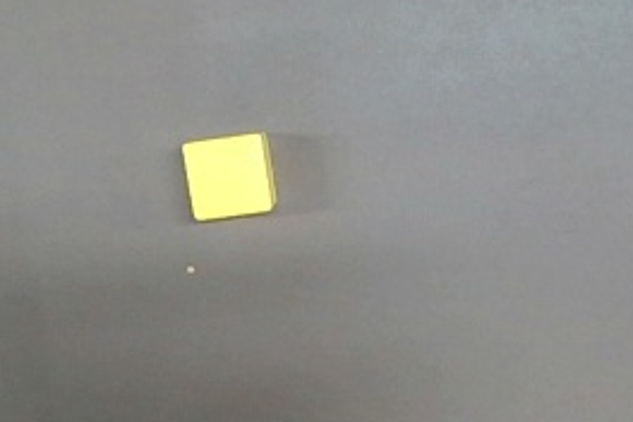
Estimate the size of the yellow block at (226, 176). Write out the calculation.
Real size ~ 5.3 cm
Opposite edges: (189, 182), (272, 171)
Size in pixels = sqrt((272 - 189)**2 + (182 - 171)**2) = 84 px
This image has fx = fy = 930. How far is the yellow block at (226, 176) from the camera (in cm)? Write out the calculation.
Distance from the camera = focal length * real size / size in pixels = 930 * 5.3 / 84 = 58.7 cm
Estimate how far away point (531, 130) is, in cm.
62.9
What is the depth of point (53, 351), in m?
0.653
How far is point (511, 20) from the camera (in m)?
0.616
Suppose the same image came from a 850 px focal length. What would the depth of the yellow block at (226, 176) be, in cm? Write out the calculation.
Distance from the camera = focal length * real size / size in pixels = 850 * 5.3 / 84 = 53.6 cm
